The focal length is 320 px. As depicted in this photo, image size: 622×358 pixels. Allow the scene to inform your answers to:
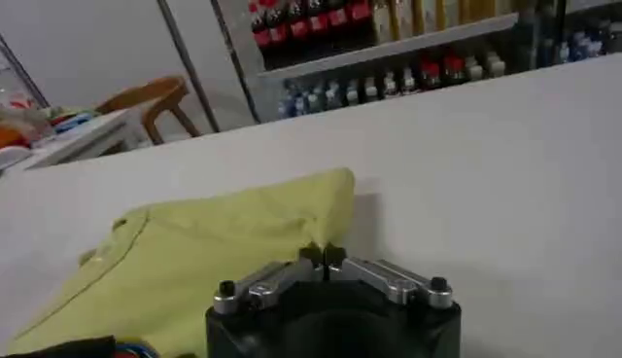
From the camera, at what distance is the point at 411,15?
41.11 inches

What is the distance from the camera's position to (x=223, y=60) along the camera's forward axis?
72.23 inches

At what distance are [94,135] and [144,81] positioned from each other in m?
1.29

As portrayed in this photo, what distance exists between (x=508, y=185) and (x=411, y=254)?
0.10m

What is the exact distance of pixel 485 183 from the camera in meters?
0.27

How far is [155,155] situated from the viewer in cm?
56.2

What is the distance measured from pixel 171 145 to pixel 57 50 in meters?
2.13

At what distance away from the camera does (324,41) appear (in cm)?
115.8

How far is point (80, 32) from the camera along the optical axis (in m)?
1.92

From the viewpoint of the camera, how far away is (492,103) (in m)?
0.38

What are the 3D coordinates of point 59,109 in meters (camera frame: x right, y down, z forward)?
(-0.847, -0.251, 1.056)

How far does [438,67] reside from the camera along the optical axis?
3.725 feet

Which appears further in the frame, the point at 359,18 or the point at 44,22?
the point at 44,22

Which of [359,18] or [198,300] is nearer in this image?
[198,300]

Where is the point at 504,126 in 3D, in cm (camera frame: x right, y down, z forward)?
(19.8, -6.0, 33.2)

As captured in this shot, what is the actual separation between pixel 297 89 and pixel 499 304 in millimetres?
1363

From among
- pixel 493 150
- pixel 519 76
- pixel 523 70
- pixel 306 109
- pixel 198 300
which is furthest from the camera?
pixel 306 109

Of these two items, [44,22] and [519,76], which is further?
[44,22]

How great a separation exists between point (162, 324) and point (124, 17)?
2132mm

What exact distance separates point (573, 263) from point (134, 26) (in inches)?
87.87

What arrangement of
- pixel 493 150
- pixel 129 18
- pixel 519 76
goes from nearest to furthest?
1. pixel 493 150
2. pixel 519 76
3. pixel 129 18

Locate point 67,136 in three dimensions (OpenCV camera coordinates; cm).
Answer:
(-72.9, -14.3, 93.9)

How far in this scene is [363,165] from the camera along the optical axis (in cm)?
34.5
